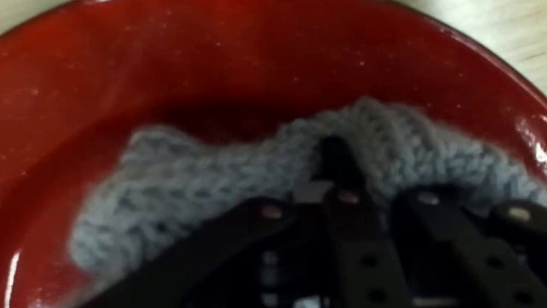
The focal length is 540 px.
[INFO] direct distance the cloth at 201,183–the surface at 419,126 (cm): 6
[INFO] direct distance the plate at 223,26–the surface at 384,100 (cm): 5
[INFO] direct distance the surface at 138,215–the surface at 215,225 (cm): 4
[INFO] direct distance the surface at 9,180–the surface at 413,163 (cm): 12
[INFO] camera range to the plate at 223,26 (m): 0.15
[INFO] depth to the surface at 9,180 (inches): 7
